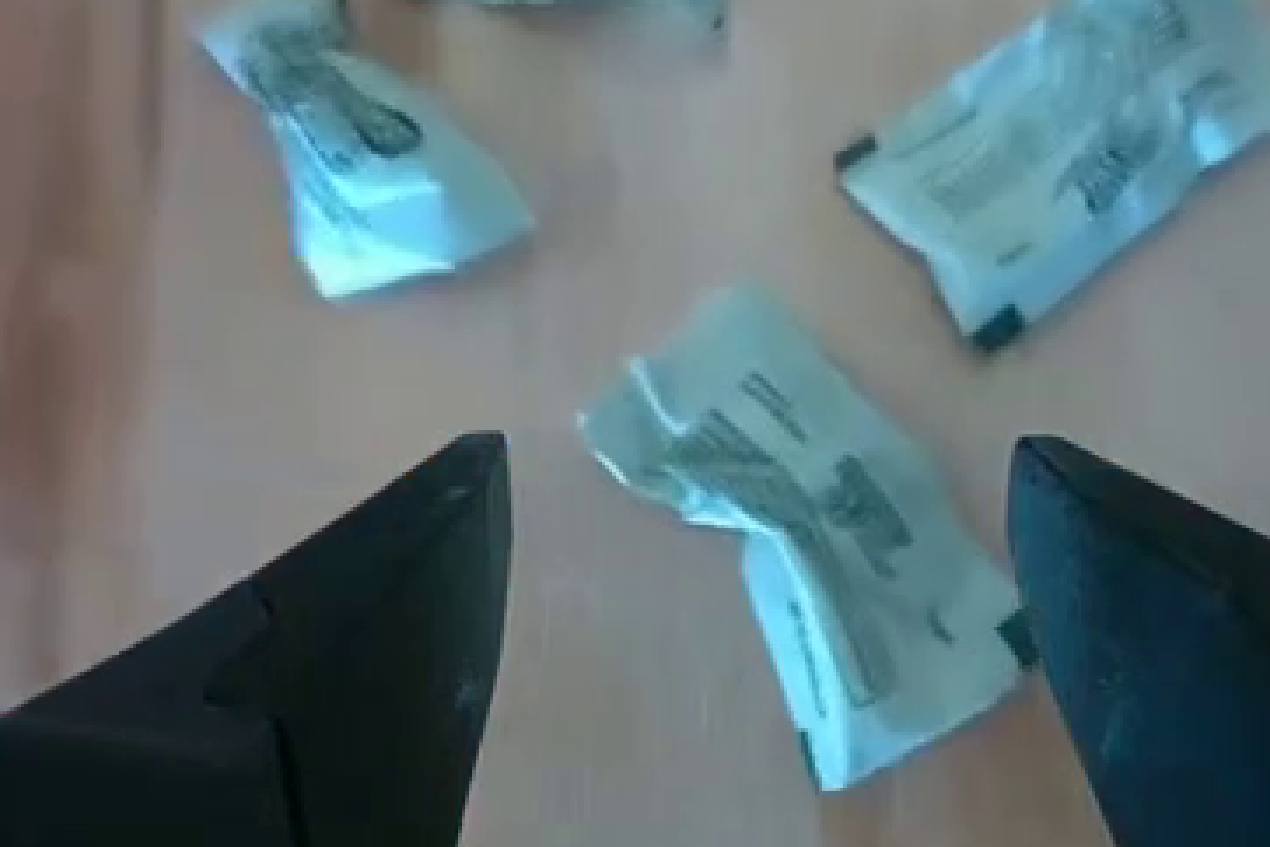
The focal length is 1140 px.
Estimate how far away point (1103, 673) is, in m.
0.09
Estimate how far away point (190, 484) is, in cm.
15.3
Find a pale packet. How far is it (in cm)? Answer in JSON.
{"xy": [1044, 159], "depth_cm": 14.3}
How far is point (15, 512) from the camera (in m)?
0.15
